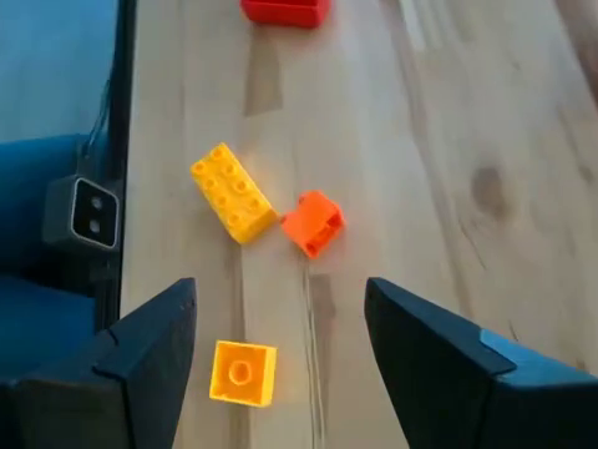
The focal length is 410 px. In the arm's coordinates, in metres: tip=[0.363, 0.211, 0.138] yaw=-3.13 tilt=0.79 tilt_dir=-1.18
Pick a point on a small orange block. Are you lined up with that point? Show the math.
Small orange block: pixel (243, 372)
Where the gripper would land if lowered straight down: (353, 340)
Offset right in the picture: about -0.060 m
Offset up in the picture: about -0.017 m
Picture right, in the arm's axes = (cos(yaw), sin(yaw)) = (cos(-3.13), sin(-3.13)) = (-1.000, -0.012)
Picture up, in the arm's axes = (-sin(yaw), cos(yaw)) = (0.012, -1.000)
Move = offset right * picture right + offset up * picture up = -0.060 * (-1.000, -0.012) + (-0.017) * (0.012, -1.000) = (0.060, 0.018) m
Goal = tip + move = (0.363, 0.211) + (0.060, 0.018) = (0.423, 0.229) m
Length of the move = sqrt(0.060^2 + 0.018^2) = 0.063 m
Lined up (within 0.02 m)? 0.063 >= 0.02, so no
